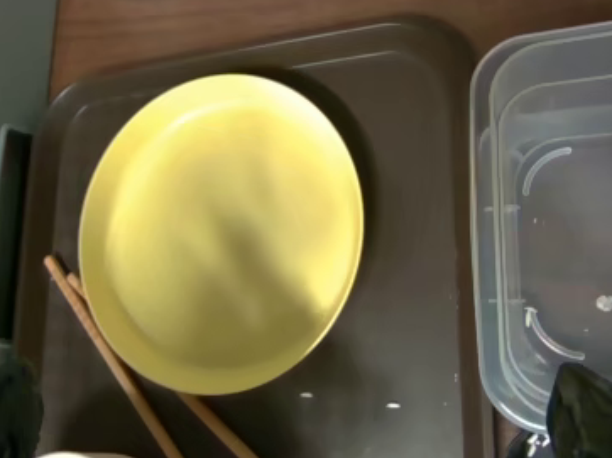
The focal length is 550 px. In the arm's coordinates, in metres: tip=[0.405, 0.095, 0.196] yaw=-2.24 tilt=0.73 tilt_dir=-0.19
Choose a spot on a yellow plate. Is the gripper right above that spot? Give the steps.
Yellow plate: at (222, 230)
Going straight down, the gripper lands at: (440, 355)
Gap right in the picture ≈ -0.125 m
Gap up in the picture ≈ 0.071 m
Picture right, in the arm's axes = (cos(yaw), sin(yaw)) = (cos(-2.24), sin(-2.24)) = (-0.620, -0.784)
Picture up, in the arm's axes = (-sin(yaw), cos(yaw)) = (0.784, -0.620)
Move = gap right × picture right + gap up × picture up = -0.125 × (-0.620, -0.784) + 0.071 × (0.784, -0.620) = (0.133, 0.054) m
New position = tip + move = (0.405, 0.095) + (0.133, 0.054) = (0.538, 0.149) m
Length of the move = √(0.133² + 0.054²) = 0.144 m
Lined up (within 0.02 m)? 0.144 ≥ 0.02, so no
